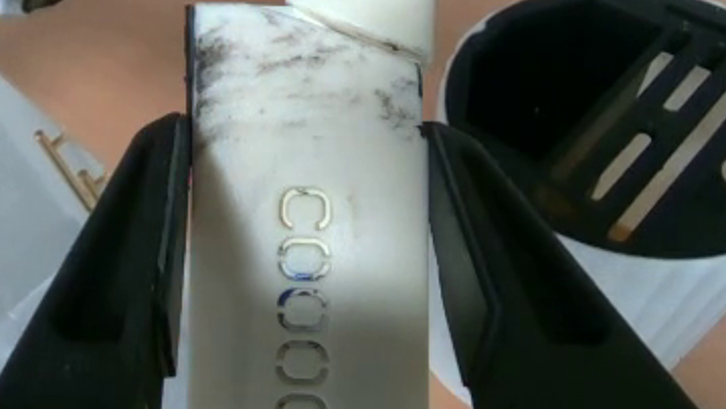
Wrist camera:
Q: How far back from the lens is the soiled blade near (302, 142)?
A: 5.0 inches
Q: How much farther off is the point at (92, 92) than the point at (722, 181)?
A: 12.8 inches
Q: Compare the holder near (666, 142) with the point at (130, 25): which one is closer to the camera?
A: the holder near (666, 142)
Q: What's the length of the vector from the holder near (666, 142) to the point at (298, 84)?
A: 7.7 inches
Q: I want to know how far the point at (298, 84) is from the camera.
A: 5.1 inches
